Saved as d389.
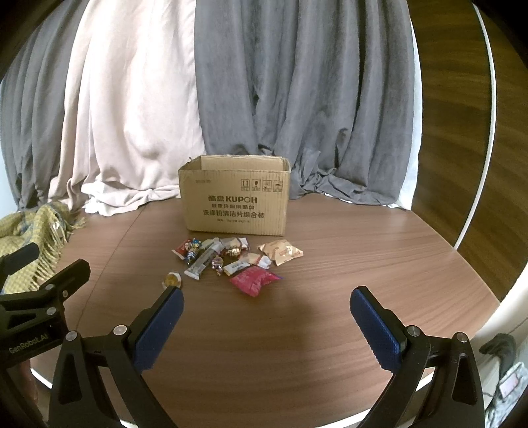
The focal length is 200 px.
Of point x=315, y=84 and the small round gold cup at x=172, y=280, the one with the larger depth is point x=315, y=84.
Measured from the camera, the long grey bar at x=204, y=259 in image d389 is 0.36 m away.
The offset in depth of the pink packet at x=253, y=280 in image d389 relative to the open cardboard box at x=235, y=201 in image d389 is -0.10 m.
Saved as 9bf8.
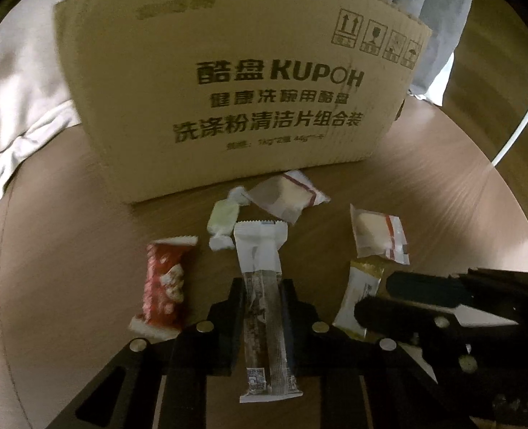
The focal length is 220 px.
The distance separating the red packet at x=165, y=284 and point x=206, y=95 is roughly 0.10 m.
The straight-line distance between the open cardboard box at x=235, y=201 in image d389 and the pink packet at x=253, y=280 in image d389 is 0.17 m.
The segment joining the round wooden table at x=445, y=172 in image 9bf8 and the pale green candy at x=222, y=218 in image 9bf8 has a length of 0.32 m.
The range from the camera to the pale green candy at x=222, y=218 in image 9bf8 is 0.14 m.
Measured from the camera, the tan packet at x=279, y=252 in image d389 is 0.36 m away.
